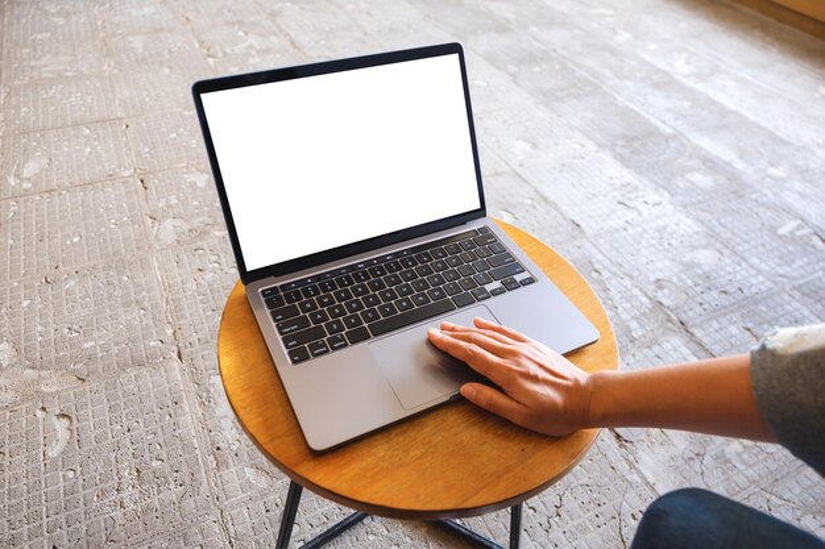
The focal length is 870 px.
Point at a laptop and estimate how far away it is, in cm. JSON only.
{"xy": [367, 233], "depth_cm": 96.3}
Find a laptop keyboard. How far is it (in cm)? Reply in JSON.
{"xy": [390, 292], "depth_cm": 92.6}
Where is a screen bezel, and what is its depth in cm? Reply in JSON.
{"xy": [319, 71], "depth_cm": 89.6}
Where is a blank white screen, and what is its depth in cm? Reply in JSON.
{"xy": [341, 157], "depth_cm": 93.7}
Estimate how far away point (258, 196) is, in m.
0.902
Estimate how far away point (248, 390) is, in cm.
85.9
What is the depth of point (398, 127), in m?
0.957
